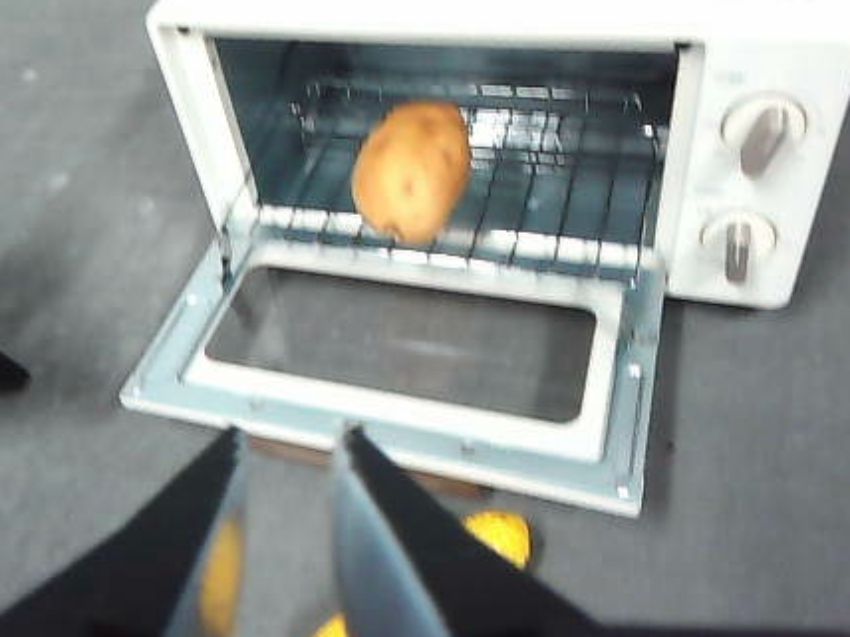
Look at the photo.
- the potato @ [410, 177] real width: 6.2 centimetres
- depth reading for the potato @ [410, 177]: 49.1 centimetres
